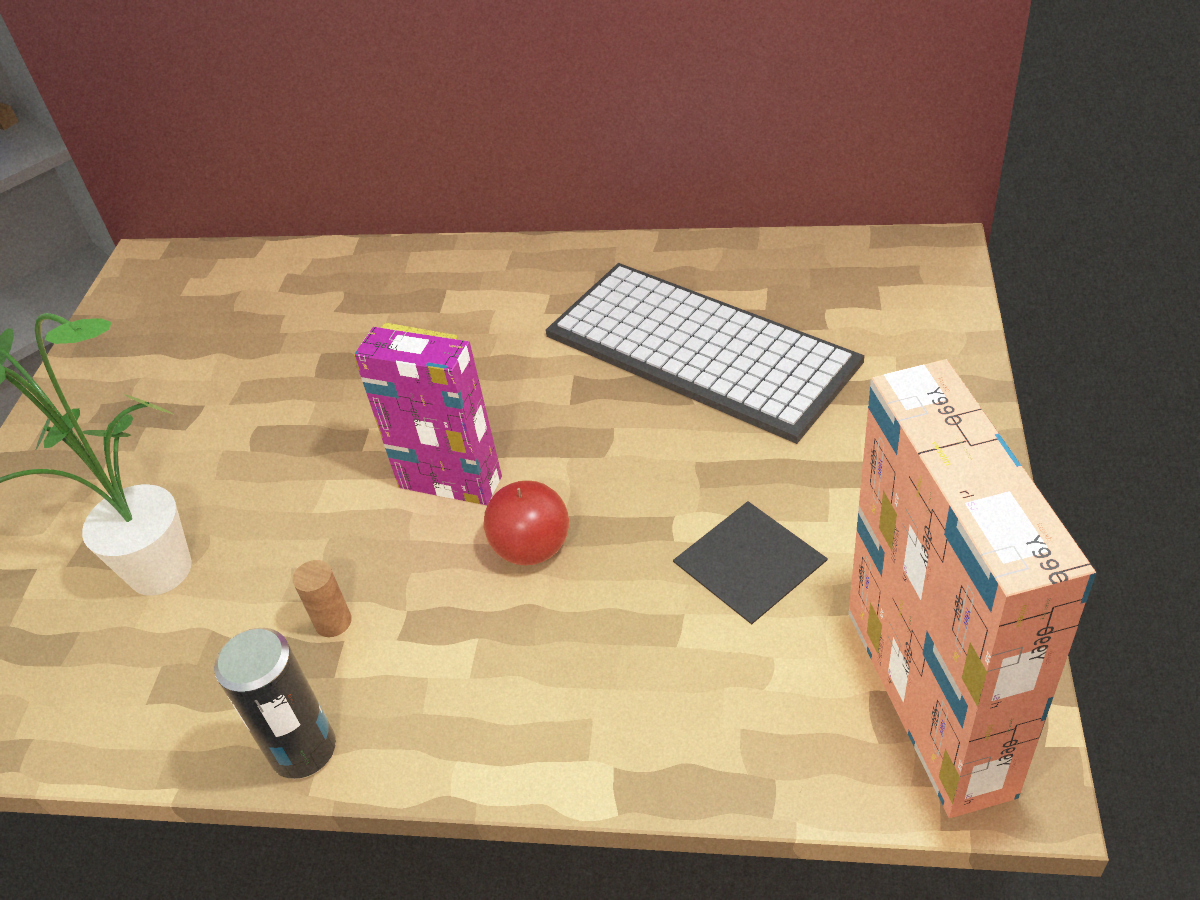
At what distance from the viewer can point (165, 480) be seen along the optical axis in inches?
44.55

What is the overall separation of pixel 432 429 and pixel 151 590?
0.289 metres

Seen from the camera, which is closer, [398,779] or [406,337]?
[398,779]

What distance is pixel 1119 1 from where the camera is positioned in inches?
110.22

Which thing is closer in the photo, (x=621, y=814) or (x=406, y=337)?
(x=621, y=814)

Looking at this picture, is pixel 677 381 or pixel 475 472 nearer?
pixel 475 472

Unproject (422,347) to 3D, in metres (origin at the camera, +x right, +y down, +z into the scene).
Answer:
(-0.148, -0.086, 0.967)

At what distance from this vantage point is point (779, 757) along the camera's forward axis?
864mm

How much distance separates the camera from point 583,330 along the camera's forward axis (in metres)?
1.198

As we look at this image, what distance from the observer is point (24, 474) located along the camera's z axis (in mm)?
886

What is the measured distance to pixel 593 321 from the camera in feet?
3.957

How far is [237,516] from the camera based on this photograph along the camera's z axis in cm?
108.9

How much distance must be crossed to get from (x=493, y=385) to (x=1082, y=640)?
942mm

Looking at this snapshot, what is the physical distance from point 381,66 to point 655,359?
1.409ft

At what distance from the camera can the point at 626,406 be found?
1.138m

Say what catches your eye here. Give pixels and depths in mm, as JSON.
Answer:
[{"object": "keyboard", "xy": [708, 350], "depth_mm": 1157}, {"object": "cylinder", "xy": [322, 598], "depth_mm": 945}]

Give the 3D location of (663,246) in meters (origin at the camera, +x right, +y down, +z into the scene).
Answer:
(0.072, -0.231, 1.310)

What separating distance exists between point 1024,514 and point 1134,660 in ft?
3.465
